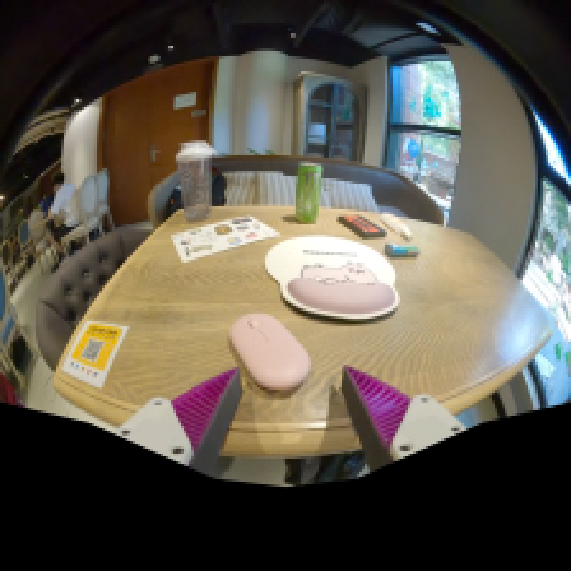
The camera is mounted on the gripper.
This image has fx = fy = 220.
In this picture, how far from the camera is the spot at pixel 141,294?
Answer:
29.4 centimeters
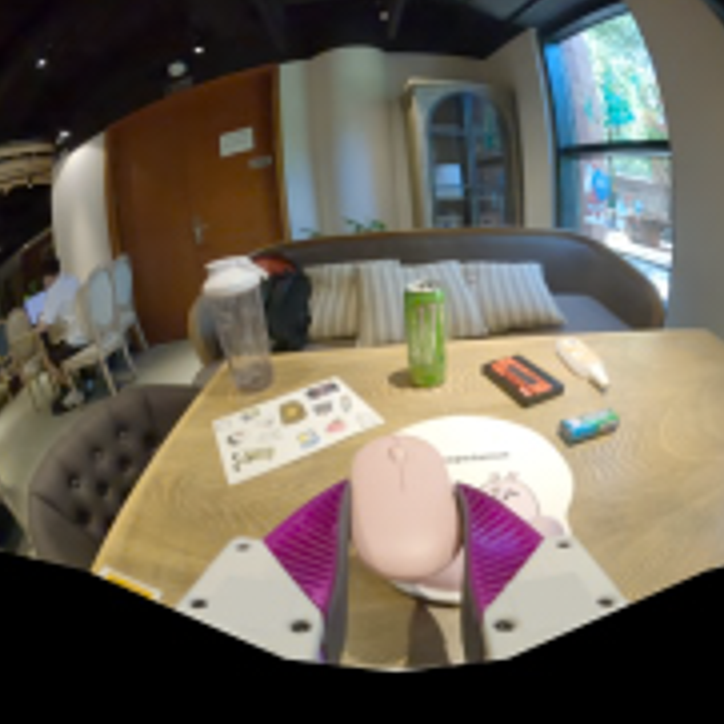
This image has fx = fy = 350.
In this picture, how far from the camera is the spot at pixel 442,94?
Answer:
195.2 centimeters
